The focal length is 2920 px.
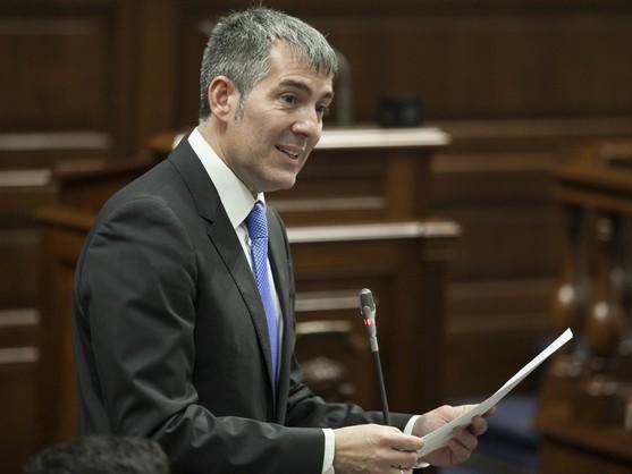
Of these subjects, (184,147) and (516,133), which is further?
(516,133)

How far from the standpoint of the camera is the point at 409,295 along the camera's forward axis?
9.72 meters

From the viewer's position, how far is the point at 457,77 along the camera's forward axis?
14.0 meters

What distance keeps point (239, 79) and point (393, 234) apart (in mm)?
4367

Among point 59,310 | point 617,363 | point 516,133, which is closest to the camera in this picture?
point 59,310

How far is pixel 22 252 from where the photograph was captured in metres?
12.2

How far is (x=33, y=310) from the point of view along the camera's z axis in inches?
480

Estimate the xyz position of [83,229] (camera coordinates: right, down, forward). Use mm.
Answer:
(-687, -22, 8609)

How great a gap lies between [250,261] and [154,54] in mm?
7149

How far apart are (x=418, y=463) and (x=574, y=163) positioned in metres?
5.67

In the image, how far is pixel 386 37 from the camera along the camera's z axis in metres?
13.6

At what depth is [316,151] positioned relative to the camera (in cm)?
942

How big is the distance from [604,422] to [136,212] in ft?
19.0

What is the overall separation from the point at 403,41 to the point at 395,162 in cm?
397

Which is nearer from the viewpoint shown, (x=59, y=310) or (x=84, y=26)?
(x=59, y=310)

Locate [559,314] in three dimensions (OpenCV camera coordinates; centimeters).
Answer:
(94, 30, 1126)

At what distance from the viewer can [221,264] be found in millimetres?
5258

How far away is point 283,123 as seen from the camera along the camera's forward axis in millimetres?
5289

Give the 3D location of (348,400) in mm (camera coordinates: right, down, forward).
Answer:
(105, 522, 9289)

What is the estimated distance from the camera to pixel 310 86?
17.3 ft

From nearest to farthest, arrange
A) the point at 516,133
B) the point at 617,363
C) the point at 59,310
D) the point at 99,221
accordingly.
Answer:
the point at 99,221, the point at 59,310, the point at 617,363, the point at 516,133

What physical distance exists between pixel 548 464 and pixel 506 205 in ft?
11.3
